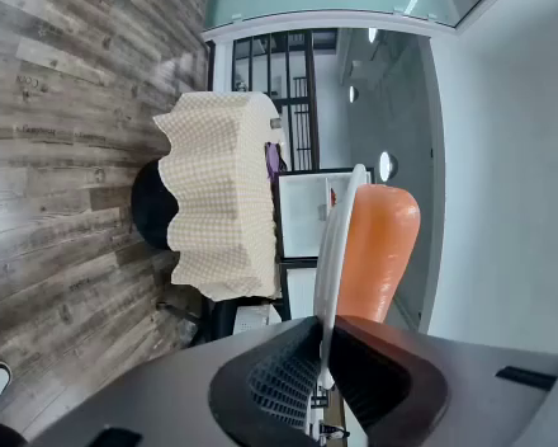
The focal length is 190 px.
Of pixel (218, 227) and pixel (334, 329), the one nearer the lens is pixel (334, 329).
Of the carrot near (378, 254) and pixel (244, 219), the one nearer the lens is the carrot near (378, 254).
Of pixel (447, 107) and pixel (459, 323), the one nearer the lens is pixel (447, 107).
Of pixel (214, 201) and pixel (282, 191), the one nearer the lens is pixel (214, 201).
